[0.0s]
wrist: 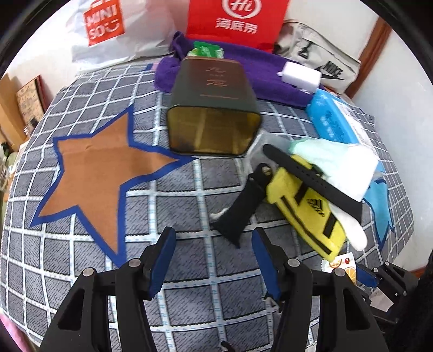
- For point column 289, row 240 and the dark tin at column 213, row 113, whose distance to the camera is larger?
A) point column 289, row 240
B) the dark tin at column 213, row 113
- A
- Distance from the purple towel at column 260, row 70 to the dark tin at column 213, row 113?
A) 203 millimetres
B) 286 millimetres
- B
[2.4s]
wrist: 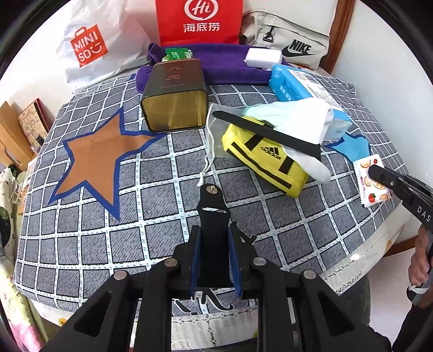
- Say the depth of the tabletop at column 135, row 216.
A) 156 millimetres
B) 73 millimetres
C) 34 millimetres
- A
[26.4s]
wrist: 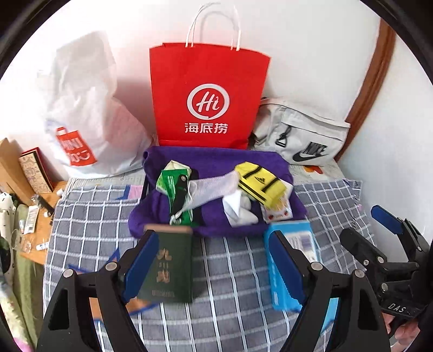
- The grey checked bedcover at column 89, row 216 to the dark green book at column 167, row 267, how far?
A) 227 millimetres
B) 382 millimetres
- A
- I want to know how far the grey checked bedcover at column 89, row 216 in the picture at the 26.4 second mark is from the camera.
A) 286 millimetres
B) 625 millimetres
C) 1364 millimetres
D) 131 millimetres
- A
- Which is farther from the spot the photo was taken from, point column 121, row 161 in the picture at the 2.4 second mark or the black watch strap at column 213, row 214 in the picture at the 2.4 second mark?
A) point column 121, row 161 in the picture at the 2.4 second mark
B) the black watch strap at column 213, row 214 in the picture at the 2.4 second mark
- A
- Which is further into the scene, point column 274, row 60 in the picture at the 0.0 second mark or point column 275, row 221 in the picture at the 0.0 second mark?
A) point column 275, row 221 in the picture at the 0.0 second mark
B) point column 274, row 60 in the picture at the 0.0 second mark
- B
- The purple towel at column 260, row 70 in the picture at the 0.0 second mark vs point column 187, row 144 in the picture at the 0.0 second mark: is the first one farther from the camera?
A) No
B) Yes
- B
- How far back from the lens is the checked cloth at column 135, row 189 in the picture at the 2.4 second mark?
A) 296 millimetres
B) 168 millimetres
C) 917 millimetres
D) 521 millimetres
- B
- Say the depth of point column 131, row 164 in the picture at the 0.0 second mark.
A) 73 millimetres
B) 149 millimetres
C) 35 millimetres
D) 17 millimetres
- B
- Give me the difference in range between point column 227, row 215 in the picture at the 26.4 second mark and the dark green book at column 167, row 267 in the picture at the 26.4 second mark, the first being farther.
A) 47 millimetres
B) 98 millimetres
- B
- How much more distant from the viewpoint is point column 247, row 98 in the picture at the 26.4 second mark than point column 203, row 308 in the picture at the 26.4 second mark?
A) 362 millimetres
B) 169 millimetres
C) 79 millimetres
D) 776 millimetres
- C
